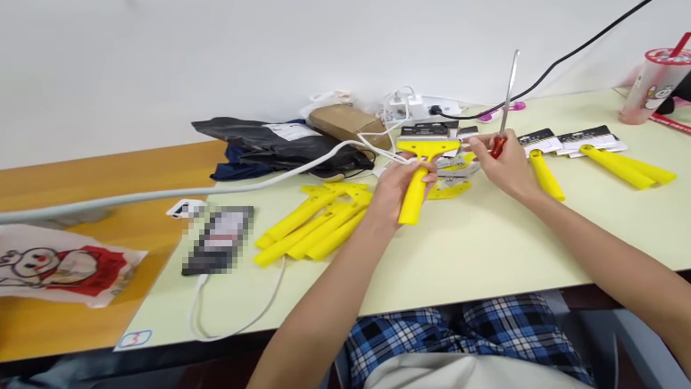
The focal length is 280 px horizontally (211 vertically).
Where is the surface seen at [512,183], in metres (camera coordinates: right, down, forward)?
(0.236, -0.019, 0.358)

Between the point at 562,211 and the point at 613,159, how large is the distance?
22.4 cm

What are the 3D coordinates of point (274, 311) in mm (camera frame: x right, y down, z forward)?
(-91, 221, 472)

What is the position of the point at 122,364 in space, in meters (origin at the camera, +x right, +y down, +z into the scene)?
(-0.447, 0.483, 0.833)

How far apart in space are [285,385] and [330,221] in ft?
0.90

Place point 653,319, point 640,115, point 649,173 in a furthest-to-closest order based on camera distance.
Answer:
point 640,115
point 649,173
point 653,319

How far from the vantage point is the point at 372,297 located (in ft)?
1.34

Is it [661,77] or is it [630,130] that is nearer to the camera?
[661,77]

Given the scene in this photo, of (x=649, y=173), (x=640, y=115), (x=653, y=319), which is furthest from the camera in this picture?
(x=640, y=115)

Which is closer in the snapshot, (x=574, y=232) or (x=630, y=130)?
(x=574, y=232)

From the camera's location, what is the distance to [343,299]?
0.39 metres

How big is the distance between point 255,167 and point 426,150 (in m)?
0.40

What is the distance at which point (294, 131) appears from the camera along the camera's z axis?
2.208ft

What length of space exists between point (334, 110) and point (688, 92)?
2.387 ft

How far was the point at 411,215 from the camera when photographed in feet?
1.35

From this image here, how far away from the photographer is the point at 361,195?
1.774 ft

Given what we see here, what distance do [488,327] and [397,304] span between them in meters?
0.23

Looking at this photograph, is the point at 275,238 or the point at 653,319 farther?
the point at 275,238

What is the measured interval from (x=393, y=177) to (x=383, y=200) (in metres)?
0.05

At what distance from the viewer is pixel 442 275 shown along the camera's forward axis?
37.7cm

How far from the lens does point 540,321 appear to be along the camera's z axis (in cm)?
43.2

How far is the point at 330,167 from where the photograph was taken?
1.875ft

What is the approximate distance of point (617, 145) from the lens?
1.334 feet
